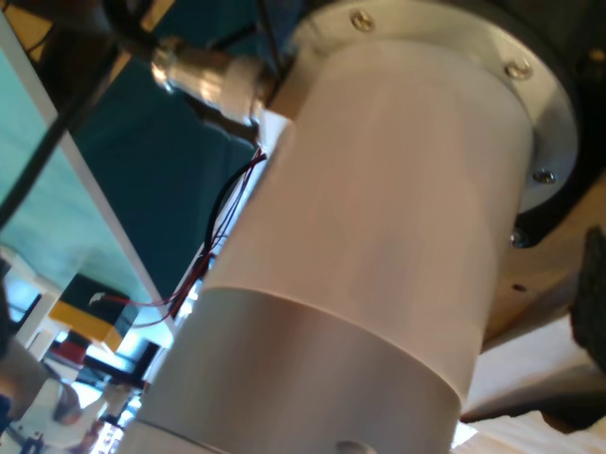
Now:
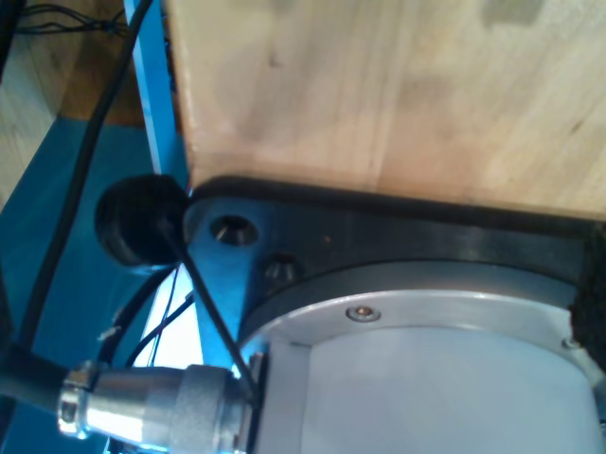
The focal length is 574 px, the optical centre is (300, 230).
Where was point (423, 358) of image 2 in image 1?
[397, 59]
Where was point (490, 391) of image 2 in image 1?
[436, 86]
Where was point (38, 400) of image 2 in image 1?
[144, 59]
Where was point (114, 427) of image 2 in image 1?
[189, 85]
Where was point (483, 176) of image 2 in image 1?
out of view
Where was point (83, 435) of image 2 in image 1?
[170, 89]
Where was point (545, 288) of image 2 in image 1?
[496, 14]
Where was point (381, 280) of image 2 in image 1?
out of view
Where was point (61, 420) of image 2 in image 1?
[154, 69]
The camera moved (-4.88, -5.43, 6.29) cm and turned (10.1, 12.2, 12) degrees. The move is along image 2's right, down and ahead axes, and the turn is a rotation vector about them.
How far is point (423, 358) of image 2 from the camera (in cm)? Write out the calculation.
In image 1: (397, 59)
Lens distortion: small
With the camera's turn undone = (397, 59) rotated by (-10.1, -12.2, -12) degrees = (248, 162)
Disparity in y = 162 - 358 = -196 px
Pixels from centre = 162 - 230 = -68 px
Depth = (focal length * move down - pixels from centre * move ahead) / disparity = (574 * (-5.43) - (-68) * 6.29) / (-196) = (-3116.82 - (-427.72)) / (-196) = -2689.1 / (-196) = 13.7 cm
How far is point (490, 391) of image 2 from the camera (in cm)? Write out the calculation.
In image 1: (436, 86)
Lens distortion: small
With the camera's turn undone = (436, 86) rotated by (-10.1, -12.2, -12) degrees = (289, 180)
Disparity in y = 180 - 391 = -211 px
Pixels from centre = 180 - 230 = -50 px
Depth = (focal length * move down - pixels from centre * move ahead) / disparity = (574 * (-5.43) - (-50) * 6.29) / (-211) = (-3116.82 - (-314.5)) / (-211) = -2802.32 / (-211) = 13.3 cm
